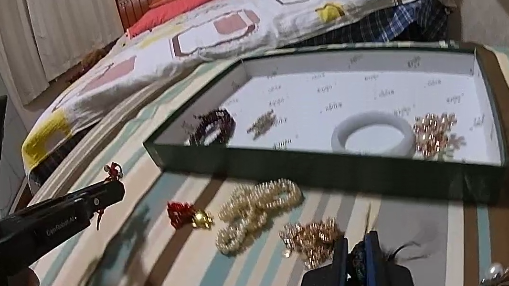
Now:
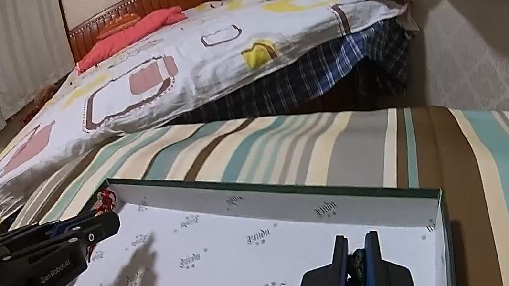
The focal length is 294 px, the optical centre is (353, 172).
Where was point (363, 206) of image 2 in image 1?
[435, 58]
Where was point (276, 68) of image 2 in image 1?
[343, 24]
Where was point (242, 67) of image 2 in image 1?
[317, 20]
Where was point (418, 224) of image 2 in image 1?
[464, 72]
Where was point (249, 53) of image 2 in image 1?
[322, 10]
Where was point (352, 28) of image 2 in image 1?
[403, 0]
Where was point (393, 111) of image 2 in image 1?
[442, 41]
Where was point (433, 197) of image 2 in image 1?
[472, 54]
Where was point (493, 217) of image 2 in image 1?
[505, 74]
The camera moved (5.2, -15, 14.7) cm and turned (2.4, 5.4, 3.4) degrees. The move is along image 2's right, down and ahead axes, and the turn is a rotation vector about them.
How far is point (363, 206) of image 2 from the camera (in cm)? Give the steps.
In image 1: (435, 58)
Lens distortion: too large to triangulate
Estimated depth: about 19.0 cm
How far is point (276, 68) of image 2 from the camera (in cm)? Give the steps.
In image 1: (343, 24)
Lens distortion: too large to triangulate
Estimated depth: about 62.9 cm
